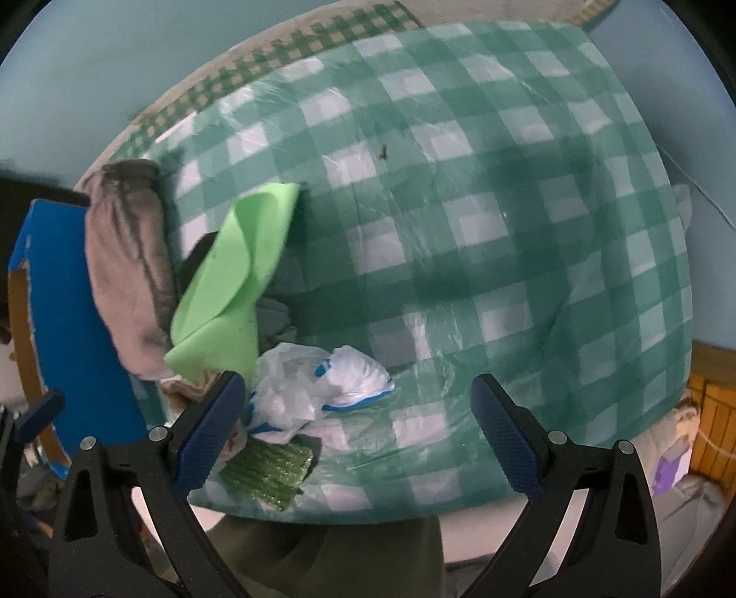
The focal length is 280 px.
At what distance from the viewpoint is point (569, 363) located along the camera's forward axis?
0.149m

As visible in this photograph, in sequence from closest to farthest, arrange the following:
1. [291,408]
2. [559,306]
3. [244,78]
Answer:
[291,408] → [559,306] → [244,78]

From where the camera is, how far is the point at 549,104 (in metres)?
0.142

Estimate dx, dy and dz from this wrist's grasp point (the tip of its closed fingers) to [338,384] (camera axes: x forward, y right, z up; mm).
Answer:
(7, -10, -7)

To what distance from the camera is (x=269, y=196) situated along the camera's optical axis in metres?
0.167

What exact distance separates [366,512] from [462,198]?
243mm

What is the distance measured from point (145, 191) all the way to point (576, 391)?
0.376m

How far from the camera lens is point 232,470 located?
18.6 cm

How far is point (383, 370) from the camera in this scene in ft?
0.480

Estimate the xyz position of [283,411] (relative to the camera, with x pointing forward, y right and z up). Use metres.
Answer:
(0.130, -0.036, -0.056)

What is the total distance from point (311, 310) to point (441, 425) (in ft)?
0.382

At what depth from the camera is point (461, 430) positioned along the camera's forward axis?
0.167m

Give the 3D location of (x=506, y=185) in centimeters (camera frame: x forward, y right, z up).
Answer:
(15.6, 9.8, 7.3)

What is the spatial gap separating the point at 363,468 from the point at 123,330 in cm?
22.9

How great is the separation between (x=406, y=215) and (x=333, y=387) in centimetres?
11.1

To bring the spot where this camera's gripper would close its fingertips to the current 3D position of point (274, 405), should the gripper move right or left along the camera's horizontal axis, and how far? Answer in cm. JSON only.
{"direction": "left", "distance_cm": 4.2}

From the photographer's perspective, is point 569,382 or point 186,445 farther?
point 569,382

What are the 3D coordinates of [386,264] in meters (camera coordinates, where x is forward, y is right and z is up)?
(0.174, 0.019, 0.020)

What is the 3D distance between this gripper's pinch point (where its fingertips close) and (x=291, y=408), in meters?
0.037

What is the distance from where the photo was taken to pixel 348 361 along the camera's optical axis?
0.443 feet

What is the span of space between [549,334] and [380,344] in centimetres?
11.4

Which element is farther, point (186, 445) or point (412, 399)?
point (412, 399)

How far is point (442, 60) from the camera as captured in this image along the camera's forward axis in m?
0.158

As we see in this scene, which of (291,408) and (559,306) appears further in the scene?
(559,306)

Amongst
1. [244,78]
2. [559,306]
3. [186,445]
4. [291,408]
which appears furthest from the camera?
[244,78]

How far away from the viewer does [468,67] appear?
15.4cm

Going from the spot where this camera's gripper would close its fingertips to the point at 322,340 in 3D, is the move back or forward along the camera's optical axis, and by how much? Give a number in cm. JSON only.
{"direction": "forward", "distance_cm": 5.5}
